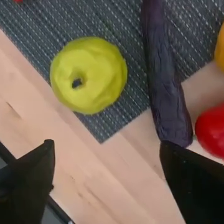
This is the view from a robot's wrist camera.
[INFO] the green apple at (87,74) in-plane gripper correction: 1.3 cm to the left, then 2.7 cm up
